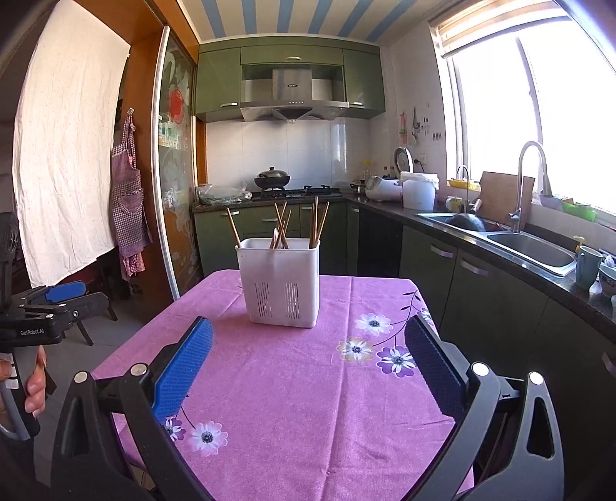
Give me the range from the camera to pixel (191, 131). around 1.7 metres
What is the Euclidean distance between pixel (168, 207) and pixel (272, 159)? around 1.2 metres
Next, the distance between pixel (191, 131) and pixel (200, 196). around 0.6 metres
Is it pixel (395, 419) or pixel (200, 196) that's farther from the camera? pixel (200, 196)
What's the depth of pixel (152, 111) in this frame? around 1.0 metres
Estimate the true distance between pixel (191, 136) and pixel (152, 111). around 0.8 metres
distance from camera to pixel (272, 159)? around 2.2 metres
